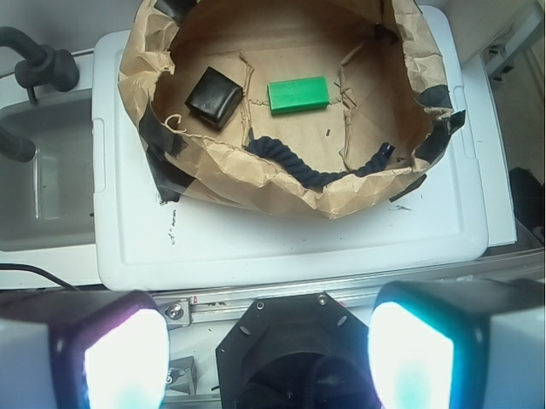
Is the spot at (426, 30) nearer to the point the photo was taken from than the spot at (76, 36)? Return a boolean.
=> True
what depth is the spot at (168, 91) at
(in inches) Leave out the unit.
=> 12.0
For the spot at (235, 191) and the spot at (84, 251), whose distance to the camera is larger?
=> spot at (84, 251)
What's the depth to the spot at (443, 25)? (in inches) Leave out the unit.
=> 12.0
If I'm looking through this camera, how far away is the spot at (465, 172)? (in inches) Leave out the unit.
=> 11.5
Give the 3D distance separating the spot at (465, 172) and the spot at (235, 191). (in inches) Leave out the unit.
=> 10.2
